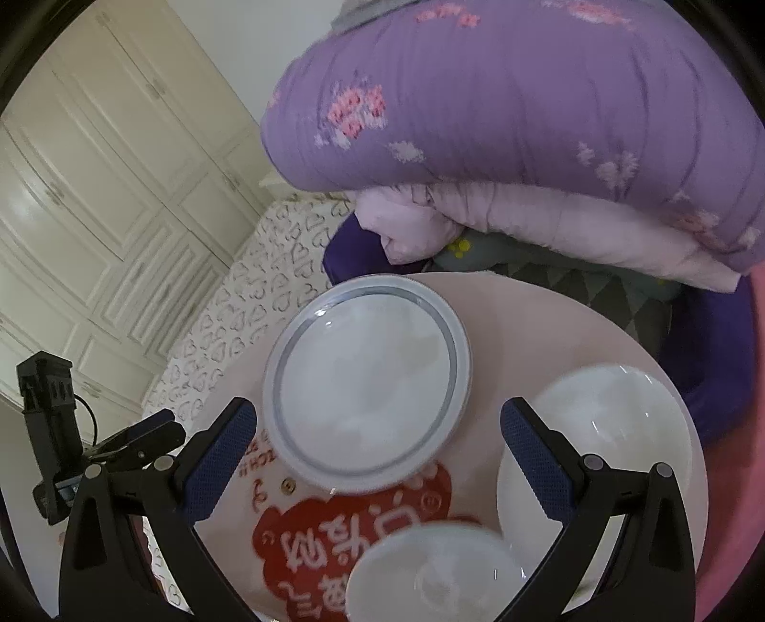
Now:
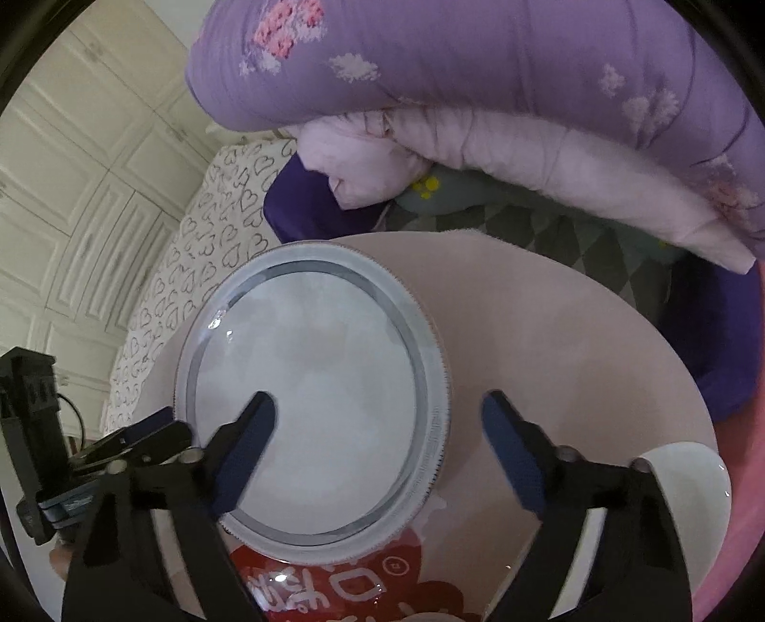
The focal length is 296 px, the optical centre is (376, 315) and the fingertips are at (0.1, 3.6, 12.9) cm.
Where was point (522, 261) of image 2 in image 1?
[534, 293]
